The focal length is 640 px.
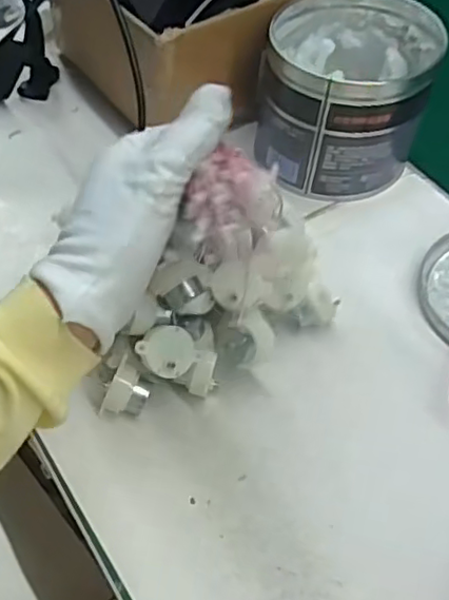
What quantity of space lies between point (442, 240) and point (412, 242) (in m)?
0.021

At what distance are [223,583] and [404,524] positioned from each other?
0.374 ft

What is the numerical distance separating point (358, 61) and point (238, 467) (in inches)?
14.38

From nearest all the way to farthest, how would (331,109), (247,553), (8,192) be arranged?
(247,553), (331,109), (8,192)

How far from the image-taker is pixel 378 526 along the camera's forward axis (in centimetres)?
37.3

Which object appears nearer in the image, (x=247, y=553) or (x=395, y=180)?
(x=247, y=553)

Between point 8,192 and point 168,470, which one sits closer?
point 168,470

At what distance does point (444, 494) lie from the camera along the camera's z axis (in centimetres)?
38.9

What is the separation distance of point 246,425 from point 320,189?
0.724 feet

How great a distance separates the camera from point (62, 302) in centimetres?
30.3

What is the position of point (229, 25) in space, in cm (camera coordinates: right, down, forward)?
(0.0, -20.2, 52.6)

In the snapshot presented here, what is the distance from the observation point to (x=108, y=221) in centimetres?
31.2

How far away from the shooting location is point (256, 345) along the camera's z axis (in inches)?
16.00

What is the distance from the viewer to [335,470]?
39.4 cm

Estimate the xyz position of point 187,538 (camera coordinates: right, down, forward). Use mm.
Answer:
(-22, 140, 357)

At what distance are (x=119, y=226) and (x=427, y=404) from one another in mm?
241

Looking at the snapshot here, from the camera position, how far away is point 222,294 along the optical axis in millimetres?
416

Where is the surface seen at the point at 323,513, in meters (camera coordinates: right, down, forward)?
(0.059, 0.129, 0.375)

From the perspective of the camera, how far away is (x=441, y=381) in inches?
17.29

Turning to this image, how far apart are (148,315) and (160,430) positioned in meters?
0.076

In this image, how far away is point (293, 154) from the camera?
534 mm

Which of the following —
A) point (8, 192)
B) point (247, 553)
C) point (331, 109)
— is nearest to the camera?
point (247, 553)
